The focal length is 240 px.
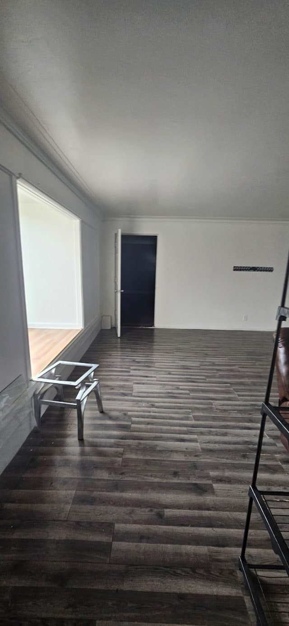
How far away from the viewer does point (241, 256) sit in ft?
17.4

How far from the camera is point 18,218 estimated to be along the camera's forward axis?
1.88m

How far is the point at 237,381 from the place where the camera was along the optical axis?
3.09m

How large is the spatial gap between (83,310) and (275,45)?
3471 mm

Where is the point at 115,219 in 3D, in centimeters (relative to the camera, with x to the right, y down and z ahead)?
(-63, -202, 521)

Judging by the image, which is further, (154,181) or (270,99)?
(154,181)

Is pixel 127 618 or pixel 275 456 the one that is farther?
pixel 275 456

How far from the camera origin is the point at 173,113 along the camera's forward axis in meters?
1.61

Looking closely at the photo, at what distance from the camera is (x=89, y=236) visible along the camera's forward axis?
4203 millimetres

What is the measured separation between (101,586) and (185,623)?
0.38 metres

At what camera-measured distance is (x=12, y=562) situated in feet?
3.85

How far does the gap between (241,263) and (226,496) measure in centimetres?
470

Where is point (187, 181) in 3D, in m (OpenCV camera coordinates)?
(0.52, -1.60, 2.94)

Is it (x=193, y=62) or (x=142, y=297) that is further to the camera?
(x=142, y=297)

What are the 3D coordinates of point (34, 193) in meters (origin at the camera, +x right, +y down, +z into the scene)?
(-1.04, -1.13, 2.27)

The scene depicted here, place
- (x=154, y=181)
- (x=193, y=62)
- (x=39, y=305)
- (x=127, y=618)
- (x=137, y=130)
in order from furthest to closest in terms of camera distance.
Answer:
(x=39, y=305) → (x=154, y=181) → (x=137, y=130) → (x=193, y=62) → (x=127, y=618)

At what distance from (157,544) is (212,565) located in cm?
28

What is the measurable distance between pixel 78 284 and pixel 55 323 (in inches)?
31.6

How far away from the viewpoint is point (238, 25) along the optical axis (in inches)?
39.9

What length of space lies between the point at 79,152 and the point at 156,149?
719mm

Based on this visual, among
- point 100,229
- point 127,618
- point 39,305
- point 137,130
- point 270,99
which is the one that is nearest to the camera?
point 127,618

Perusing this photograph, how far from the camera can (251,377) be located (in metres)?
3.21

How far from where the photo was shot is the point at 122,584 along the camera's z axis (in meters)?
1.10
